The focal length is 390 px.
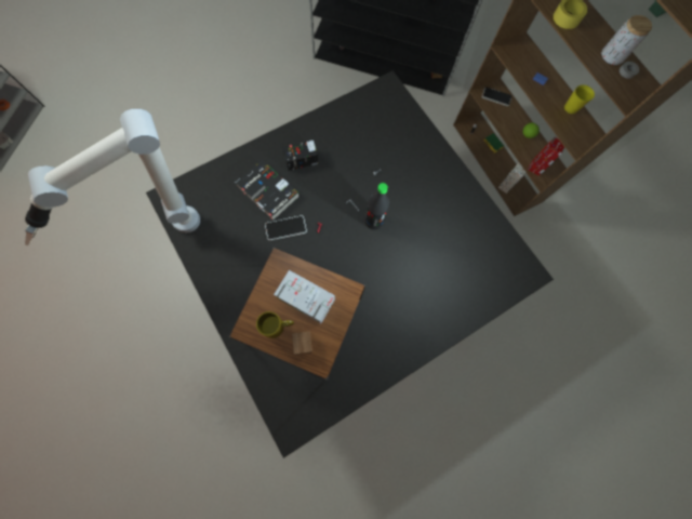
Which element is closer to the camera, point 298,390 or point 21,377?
point 298,390

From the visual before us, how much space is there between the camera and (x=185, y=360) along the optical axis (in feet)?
6.60

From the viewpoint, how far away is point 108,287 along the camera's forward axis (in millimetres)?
2107

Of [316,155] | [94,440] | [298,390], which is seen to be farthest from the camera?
[94,440]

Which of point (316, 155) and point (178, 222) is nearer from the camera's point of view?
point (178, 222)

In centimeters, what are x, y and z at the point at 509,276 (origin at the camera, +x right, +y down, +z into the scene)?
(65.1, 6.7, 154.3)

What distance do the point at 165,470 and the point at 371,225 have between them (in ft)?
5.04

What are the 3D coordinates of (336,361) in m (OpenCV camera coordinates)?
(-0.034, 0.376, 1.429)

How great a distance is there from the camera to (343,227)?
158.0cm

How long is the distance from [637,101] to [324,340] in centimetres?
143.1

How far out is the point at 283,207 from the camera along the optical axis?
5.161ft

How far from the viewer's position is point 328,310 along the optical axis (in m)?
1.25

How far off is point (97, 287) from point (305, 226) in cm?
132.8

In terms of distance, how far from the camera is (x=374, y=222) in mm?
1502

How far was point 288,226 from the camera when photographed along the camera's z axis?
1565 mm

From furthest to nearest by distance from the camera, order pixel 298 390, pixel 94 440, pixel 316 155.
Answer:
pixel 94 440 > pixel 316 155 > pixel 298 390

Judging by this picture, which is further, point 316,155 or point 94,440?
point 94,440

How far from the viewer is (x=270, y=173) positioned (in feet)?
5.25

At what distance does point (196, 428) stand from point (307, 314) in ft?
3.85

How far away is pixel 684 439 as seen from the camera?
197.7cm

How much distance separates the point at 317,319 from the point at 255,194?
0.66 m

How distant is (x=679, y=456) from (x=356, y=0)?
113.92 inches

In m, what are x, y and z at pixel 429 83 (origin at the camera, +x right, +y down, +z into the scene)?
(0.549, -1.152, 2.546)
